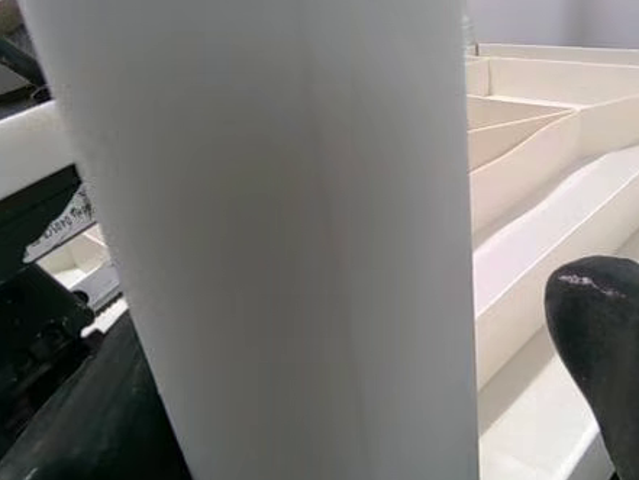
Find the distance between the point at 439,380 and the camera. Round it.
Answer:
0.06 m, roughly.
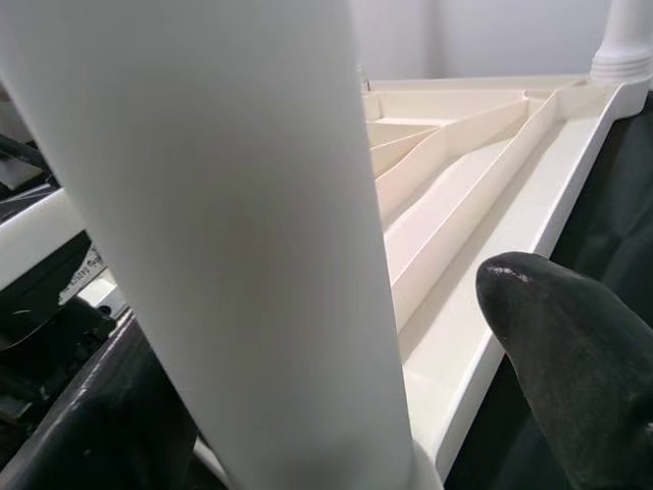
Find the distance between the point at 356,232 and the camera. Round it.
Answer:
0.06 m, roughly.
